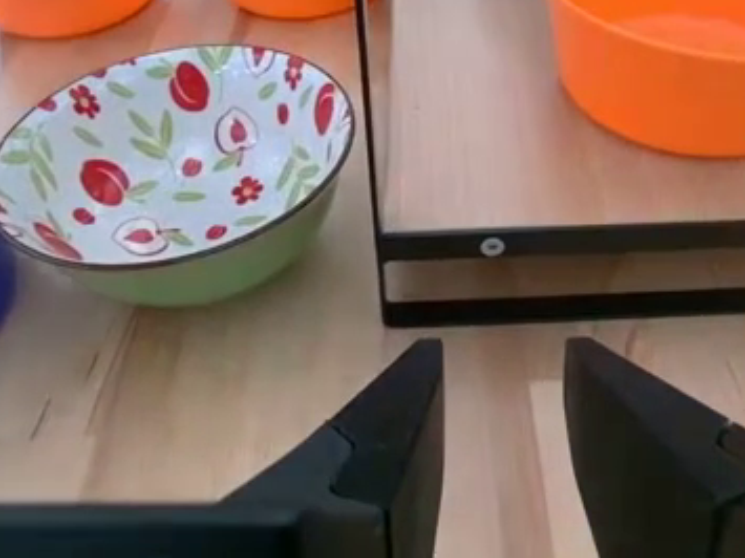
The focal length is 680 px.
[request] What's the forward offset of the speckled bowl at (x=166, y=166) from the fingertips along the tool axis (inches)?
[reply] 6.9 inches forward.
[request] What left-right shift would put the TCP in line with the speckled bowl (inches)?
[reply] 4.9 inches to the left or so.
